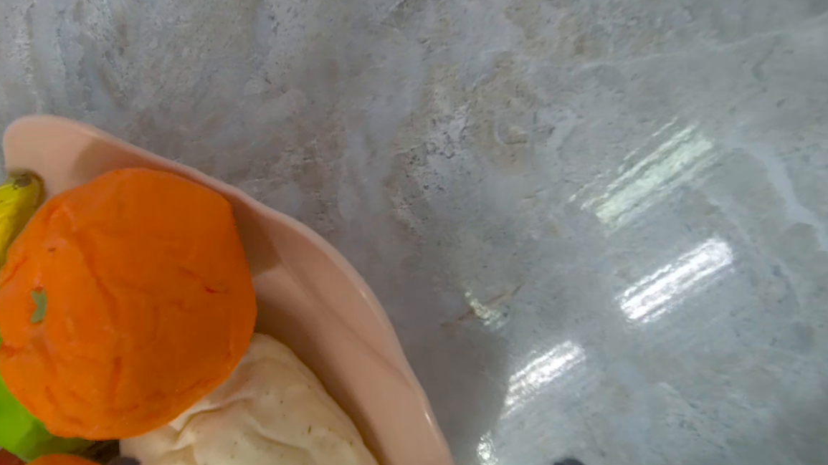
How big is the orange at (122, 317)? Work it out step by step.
Real size ≈ 5.8 cm
Endpoints: (84, 184), (155, 428)
Apparent size = √((155 − 84)² + (428 − 184)²) = 254 px
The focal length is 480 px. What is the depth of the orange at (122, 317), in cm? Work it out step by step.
Distance from the camera = focal length × real size ÷ apparent size = 480 × 5.8 ÷ 254 = 11.0 cm
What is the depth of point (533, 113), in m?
0.159
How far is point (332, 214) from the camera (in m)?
0.187
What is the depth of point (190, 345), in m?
0.117
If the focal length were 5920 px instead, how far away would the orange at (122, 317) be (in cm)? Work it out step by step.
Distance from the camera = focal length × real size ÷ apparent size = 5920 × 5.8 ÷ 254 = 135.2 cm
